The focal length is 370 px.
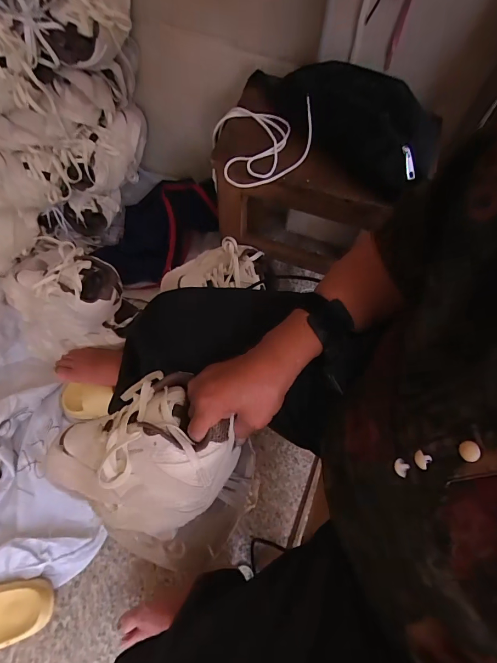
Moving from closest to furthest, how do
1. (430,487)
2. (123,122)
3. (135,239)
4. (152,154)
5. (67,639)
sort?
(430,487)
(67,639)
(123,122)
(135,239)
(152,154)

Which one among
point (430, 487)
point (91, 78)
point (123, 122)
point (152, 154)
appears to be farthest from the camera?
point (152, 154)

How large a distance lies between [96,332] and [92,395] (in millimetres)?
132

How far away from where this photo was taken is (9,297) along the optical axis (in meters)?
0.724

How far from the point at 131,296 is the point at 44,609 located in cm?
62.5

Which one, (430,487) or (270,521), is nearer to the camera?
(430,487)

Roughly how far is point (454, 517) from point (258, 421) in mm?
178

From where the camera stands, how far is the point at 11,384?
31.34 inches

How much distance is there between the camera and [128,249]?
2.865 feet

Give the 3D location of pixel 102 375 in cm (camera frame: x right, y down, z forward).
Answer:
(-30.1, 9.1, 75.5)

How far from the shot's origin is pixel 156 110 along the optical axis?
36.33 inches

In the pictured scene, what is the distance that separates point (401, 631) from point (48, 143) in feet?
2.963

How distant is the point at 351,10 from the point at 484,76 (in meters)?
0.214

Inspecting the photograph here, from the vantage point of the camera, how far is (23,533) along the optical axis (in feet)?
2.236

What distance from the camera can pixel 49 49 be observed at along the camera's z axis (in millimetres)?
624

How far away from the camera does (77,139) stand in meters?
0.754

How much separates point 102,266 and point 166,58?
450mm

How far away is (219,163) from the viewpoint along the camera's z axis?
57.4 cm

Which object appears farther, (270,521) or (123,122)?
(123,122)

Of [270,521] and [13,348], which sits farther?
[13,348]

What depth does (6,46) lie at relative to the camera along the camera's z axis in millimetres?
575

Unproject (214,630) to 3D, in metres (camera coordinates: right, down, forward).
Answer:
(-0.033, 0.293, 0.359)

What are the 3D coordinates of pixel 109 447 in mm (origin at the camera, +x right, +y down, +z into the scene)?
(-135, 113, 358)
